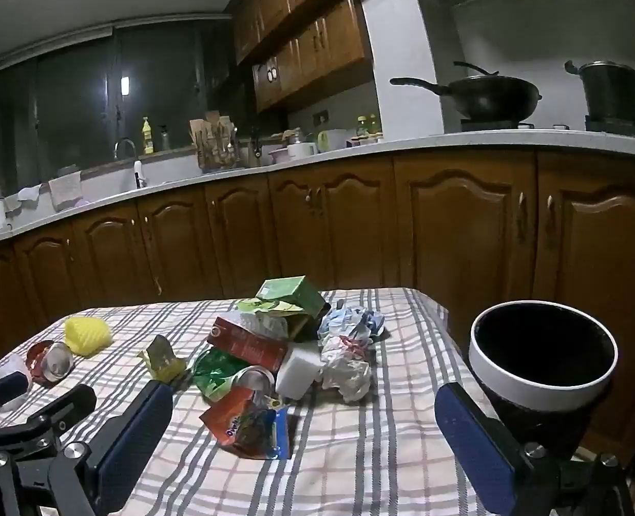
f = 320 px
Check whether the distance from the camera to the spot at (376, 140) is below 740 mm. no
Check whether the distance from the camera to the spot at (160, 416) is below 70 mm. no
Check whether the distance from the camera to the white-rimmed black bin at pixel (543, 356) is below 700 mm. yes
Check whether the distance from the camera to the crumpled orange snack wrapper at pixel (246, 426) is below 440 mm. yes
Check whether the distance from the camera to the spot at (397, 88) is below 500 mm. no
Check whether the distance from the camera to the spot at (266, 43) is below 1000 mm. no
